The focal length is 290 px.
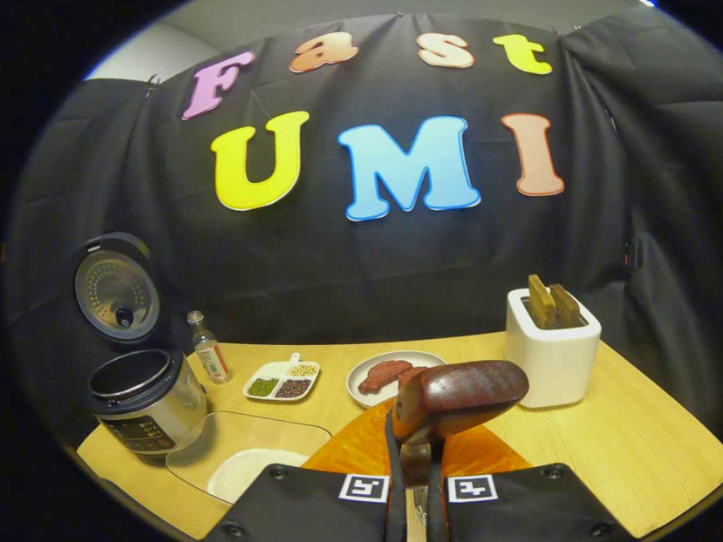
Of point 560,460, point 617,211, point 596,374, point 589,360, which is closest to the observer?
point 560,460

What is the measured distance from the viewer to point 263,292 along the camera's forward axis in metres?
0.800

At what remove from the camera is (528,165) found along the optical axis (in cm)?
62.7

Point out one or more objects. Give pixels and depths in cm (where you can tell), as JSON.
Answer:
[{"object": "rice cooker", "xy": [139, 397]}, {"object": "chopstick holder", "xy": [552, 358], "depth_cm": 28.7}, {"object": "wooden spoon", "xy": [458, 395], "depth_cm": 6.3}, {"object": "tabletop", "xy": [641, 450]}]

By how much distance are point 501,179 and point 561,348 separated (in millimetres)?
557

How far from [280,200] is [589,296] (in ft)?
3.178

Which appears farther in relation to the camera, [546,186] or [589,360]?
[546,186]

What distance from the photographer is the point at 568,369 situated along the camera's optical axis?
281 mm

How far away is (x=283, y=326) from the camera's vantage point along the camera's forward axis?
0.810 m

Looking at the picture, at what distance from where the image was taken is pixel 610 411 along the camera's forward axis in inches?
9.32

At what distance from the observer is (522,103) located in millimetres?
597

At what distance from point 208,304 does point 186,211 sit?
13.93 inches

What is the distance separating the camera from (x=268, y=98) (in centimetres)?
70.1

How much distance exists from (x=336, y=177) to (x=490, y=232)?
1.461ft

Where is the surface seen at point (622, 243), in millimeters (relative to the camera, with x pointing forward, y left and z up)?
(560, -769, 107)

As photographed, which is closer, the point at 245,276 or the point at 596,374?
the point at 596,374

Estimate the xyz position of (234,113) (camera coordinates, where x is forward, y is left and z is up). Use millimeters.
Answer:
(722, 463, 588)

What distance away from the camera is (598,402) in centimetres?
27.0
